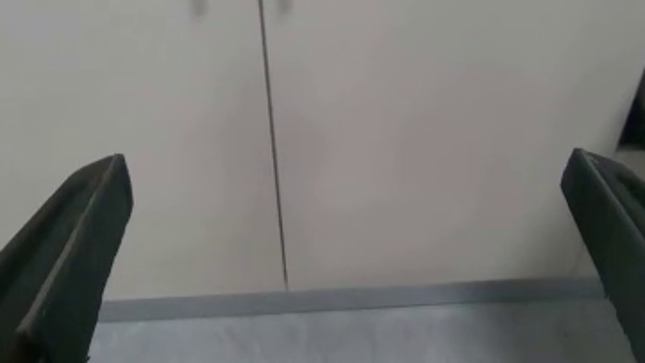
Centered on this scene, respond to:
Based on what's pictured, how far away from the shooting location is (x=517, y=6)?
1.938 feet

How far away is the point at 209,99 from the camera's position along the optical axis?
0.630 meters

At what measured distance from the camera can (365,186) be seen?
727mm

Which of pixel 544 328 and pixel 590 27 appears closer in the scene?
pixel 590 27

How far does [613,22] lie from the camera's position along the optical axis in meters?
0.611

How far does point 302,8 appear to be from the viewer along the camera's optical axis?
57.4 cm

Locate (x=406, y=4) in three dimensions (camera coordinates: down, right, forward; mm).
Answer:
(-176, 85, 580)

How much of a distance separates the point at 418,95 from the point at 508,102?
106mm

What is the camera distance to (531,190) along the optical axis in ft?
2.474

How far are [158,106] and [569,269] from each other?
63.1 centimetres

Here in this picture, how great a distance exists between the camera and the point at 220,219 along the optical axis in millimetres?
742

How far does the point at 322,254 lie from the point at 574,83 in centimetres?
38.2

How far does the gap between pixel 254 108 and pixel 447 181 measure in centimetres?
26.3

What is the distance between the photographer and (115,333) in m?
0.898

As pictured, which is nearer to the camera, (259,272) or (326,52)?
(326,52)

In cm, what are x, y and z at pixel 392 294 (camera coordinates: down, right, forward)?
(17.9, 11.3, 91.7)

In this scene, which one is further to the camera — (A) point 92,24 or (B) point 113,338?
(B) point 113,338

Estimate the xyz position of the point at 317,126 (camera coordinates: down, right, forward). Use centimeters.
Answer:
(-6.3, -0.5, 66.3)

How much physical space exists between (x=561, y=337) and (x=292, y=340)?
41.9 centimetres

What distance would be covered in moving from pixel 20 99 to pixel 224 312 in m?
0.461

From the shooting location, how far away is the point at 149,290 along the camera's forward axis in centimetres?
81.3
